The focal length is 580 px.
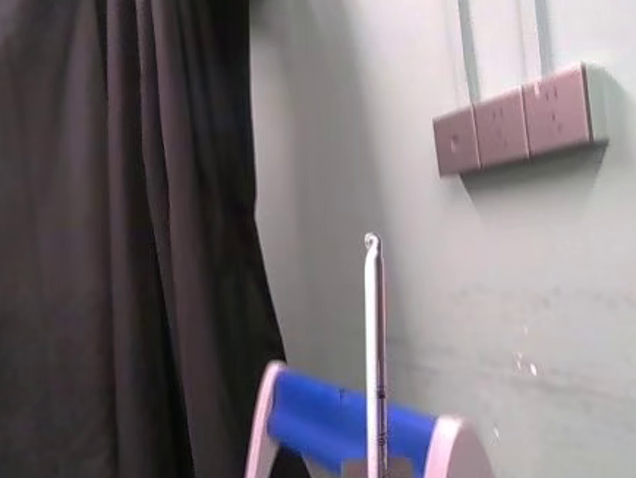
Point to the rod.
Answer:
(375,376)

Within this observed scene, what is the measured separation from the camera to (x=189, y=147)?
105.0 centimetres

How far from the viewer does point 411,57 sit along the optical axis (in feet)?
3.168

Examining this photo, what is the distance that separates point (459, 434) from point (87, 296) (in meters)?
0.994

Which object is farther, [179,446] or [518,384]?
[179,446]

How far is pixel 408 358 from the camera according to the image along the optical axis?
1.038m

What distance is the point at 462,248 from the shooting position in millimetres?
894

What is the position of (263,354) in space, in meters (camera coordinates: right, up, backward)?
(-0.107, -0.225, -1.124)

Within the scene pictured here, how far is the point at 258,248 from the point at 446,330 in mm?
414

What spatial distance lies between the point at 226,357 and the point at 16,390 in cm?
48.6

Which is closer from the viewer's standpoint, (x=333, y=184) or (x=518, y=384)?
(x=518, y=384)

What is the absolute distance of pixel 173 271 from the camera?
3.389ft

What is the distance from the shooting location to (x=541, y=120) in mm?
703

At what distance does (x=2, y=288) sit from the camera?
1.196 m

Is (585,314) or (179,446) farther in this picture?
(179,446)

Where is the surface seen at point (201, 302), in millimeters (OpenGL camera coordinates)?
(-203, -112, -1016)

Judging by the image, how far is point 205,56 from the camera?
3.661ft

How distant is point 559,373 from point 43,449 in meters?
1.027
